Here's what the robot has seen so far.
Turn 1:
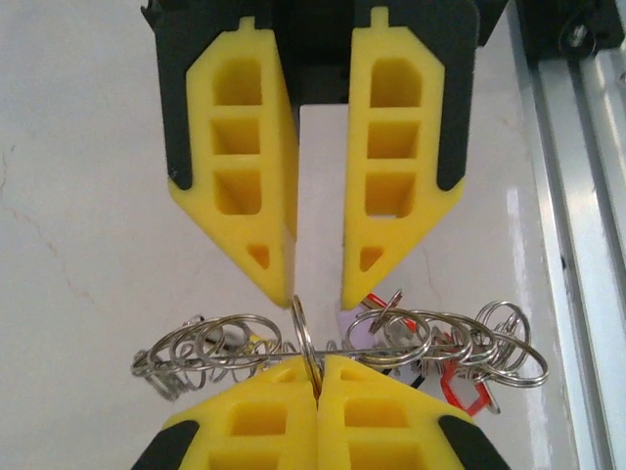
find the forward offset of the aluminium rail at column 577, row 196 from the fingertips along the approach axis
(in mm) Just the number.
187
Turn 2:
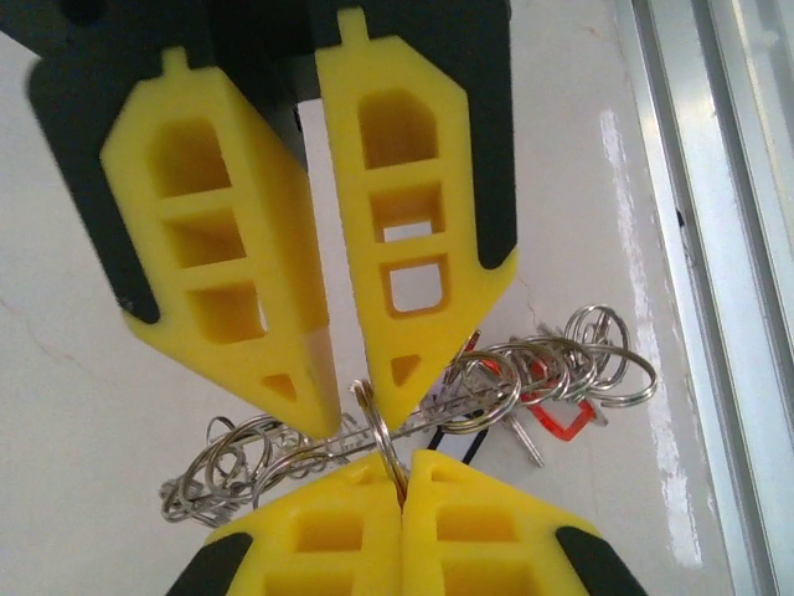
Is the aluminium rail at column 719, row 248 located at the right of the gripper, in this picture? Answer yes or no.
yes
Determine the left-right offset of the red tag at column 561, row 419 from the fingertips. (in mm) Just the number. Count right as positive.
80
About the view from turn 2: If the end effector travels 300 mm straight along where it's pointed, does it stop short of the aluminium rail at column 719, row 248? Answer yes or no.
no
